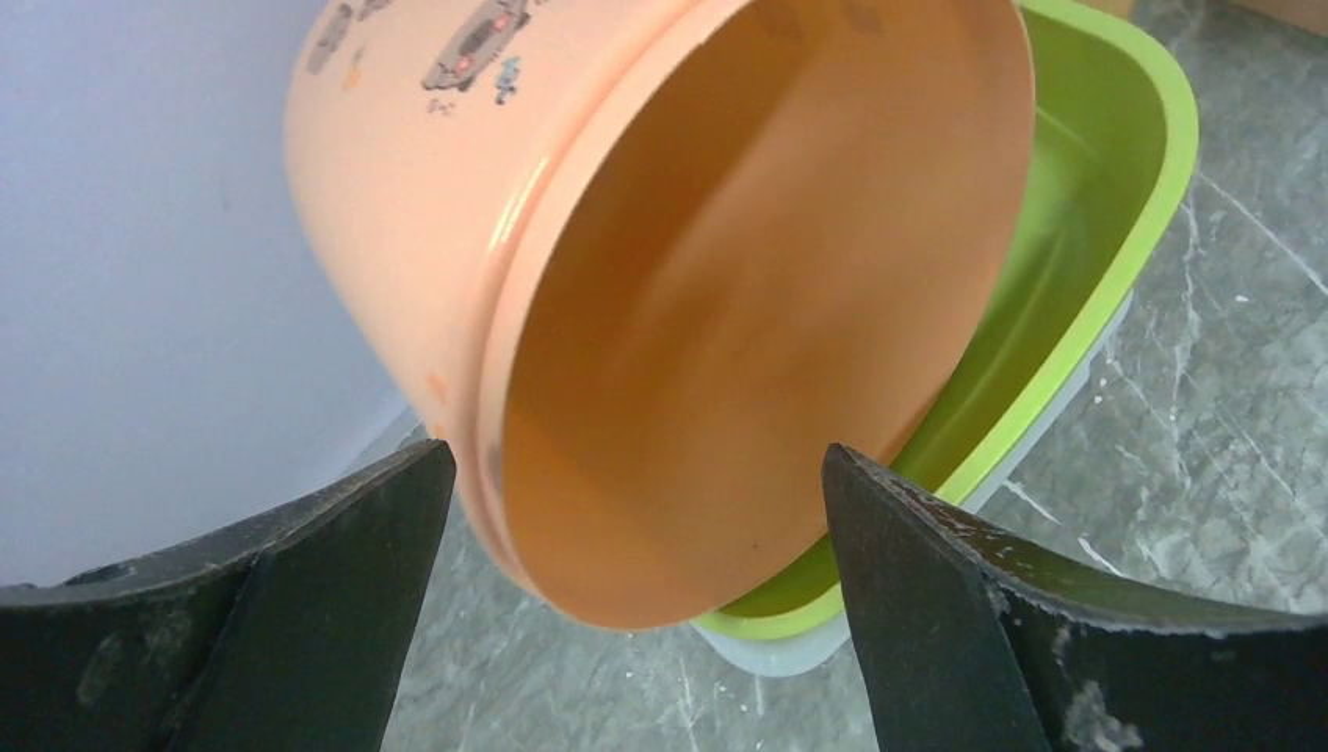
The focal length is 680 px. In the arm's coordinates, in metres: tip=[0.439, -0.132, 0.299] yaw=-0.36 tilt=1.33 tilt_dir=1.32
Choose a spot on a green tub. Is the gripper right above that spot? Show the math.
Green tub: at (1118, 113)
Spot straight below the gripper: (787, 560)
Gap right in the image ≈ 0.142 m
Gap up in the image ≈ 0.143 m
Image right, in the arm's axes = (cos(yaw), sin(yaw)) = (cos(-0.36), sin(-0.36)) = (0.936, -0.352)
Image up, in the arm's axes = (-sin(yaw), cos(yaw)) = (0.352, 0.936)
Move = gap right * image right + gap up * image up = 0.142 * (0.936, -0.352) + 0.143 * (0.352, 0.936) = (0.183, 0.084) m
Goal = tip + move = (0.439, -0.132) + (0.183, 0.084) = (0.622, -0.048) m
Length of the move = sqrt(0.183^2 + 0.084^2) = 0.201 m
Lined up (within 0.02 m)? 0.201 >= 0.02, so no
